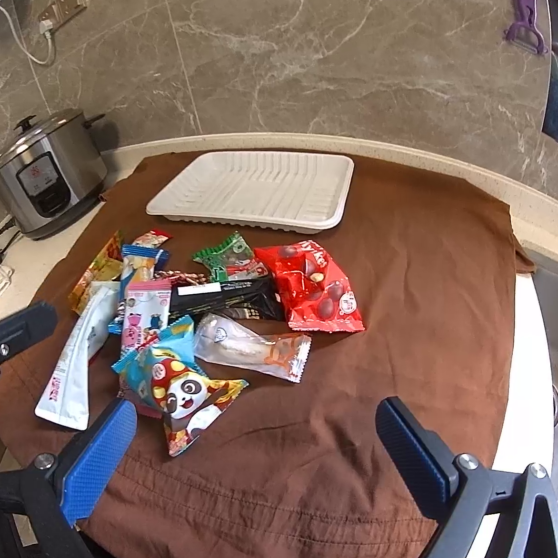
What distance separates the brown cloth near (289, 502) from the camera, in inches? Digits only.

6.9

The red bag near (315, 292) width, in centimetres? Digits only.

6.3

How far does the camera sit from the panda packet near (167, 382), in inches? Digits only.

8.0

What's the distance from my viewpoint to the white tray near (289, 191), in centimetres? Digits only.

40.7

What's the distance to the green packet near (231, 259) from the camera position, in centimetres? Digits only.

33.1

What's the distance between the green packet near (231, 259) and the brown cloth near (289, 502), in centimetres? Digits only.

25.7

